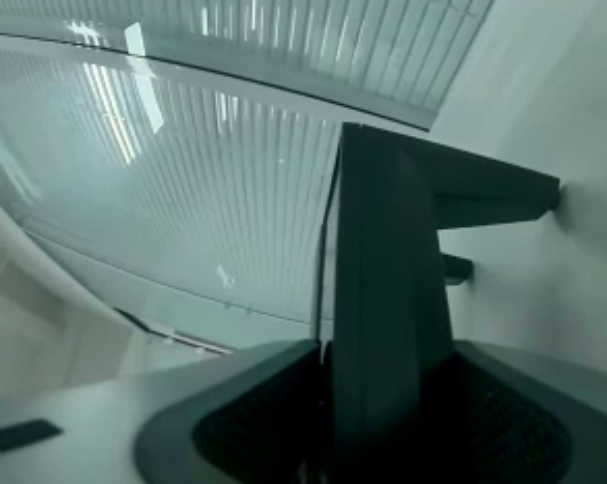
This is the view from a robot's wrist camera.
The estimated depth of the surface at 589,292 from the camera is 4 inches.
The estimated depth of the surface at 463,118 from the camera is 11 inches.
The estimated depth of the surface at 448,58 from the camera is 13 inches.
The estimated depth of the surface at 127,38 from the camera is 17 inches.
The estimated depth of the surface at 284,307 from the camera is 47 inches.
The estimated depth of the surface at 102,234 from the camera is 44 inches.
